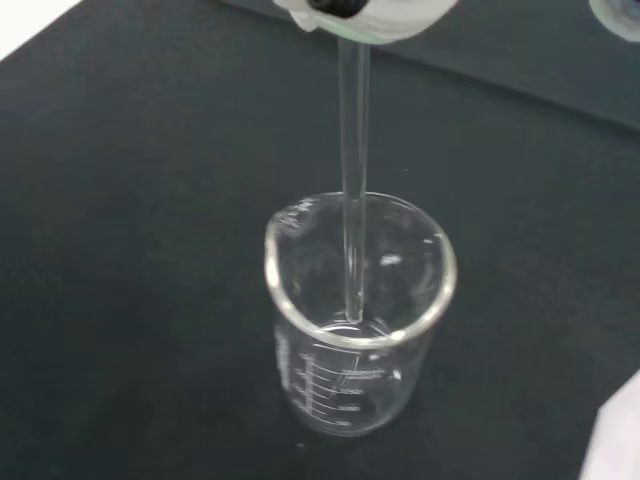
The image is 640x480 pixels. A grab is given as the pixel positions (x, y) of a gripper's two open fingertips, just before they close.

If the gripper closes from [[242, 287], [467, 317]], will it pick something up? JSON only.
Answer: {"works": true}

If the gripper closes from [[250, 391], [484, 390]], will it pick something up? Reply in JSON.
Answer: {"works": false, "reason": "slips"}

